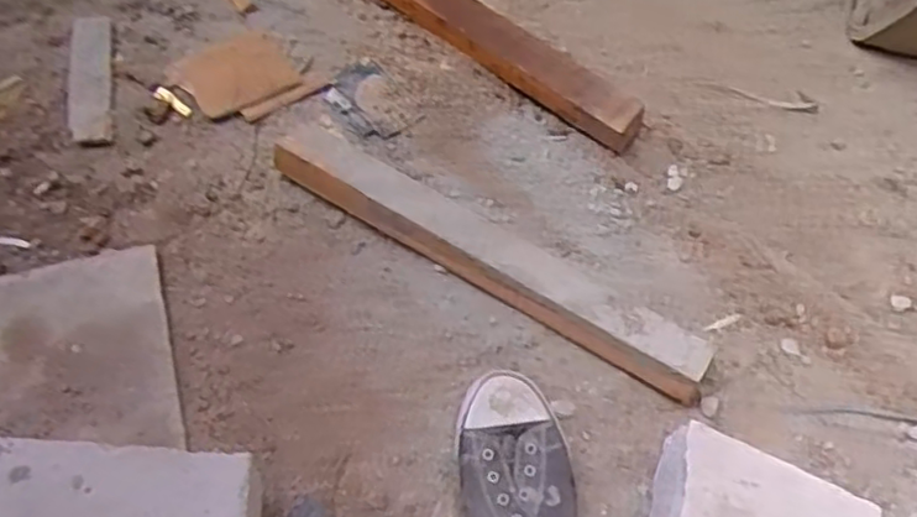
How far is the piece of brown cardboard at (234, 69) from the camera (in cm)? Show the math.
Edge pixels: (182, 88), (281, 45)
Real size ≈ 12.8 cm
Apparent size = √((281 − 182)² + (88 − 45)²) = 108 px
Focal length ≈ 810 px
Distance = focal length × real size / apparent size = 810 × 12.8 / 108 = 96.0 cm
